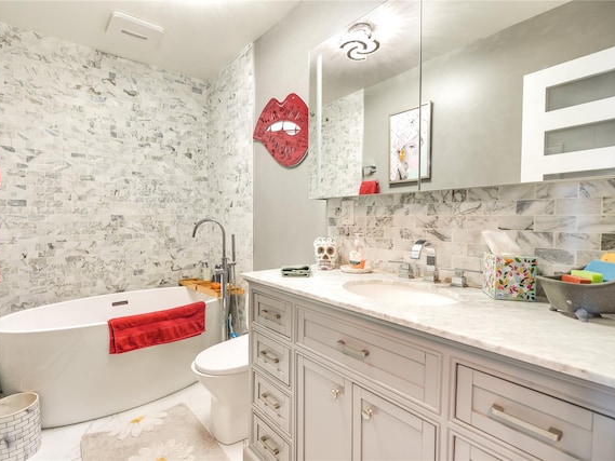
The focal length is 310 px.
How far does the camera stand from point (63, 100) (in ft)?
8.13

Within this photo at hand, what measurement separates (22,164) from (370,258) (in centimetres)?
273

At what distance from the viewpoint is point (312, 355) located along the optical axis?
45.9 inches

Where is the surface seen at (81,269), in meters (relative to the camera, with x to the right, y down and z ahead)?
(-1.94, 0.33, 2.57)

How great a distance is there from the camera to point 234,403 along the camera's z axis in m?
1.71

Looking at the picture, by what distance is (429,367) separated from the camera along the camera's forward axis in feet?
2.68

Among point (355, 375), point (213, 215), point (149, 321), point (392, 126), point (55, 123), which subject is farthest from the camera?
point (213, 215)

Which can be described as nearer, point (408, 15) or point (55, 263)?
point (408, 15)

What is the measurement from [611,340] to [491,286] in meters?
0.40

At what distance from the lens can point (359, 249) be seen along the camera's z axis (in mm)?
1635

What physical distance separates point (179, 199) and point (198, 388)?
1783 millimetres

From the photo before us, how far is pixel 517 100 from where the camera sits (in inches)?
44.1

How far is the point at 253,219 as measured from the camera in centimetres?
255

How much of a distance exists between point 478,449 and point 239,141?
2596 mm

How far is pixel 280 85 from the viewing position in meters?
2.24

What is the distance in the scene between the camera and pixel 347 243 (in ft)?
5.94

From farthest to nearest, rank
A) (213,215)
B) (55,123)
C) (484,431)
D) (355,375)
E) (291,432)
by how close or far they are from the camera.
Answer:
1. (213,215)
2. (55,123)
3. (291,432)
4. (355,375)
5. (484,431)

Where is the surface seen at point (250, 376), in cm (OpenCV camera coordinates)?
(-28, 71, 150)

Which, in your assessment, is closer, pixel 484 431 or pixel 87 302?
pixel 484 431

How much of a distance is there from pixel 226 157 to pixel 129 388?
2.03m

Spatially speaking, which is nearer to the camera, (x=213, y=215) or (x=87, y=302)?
(x=87, y=302)

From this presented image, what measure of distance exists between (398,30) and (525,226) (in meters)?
1.05

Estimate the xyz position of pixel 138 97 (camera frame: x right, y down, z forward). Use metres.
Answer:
(-1.59, -1.25, 2.84)
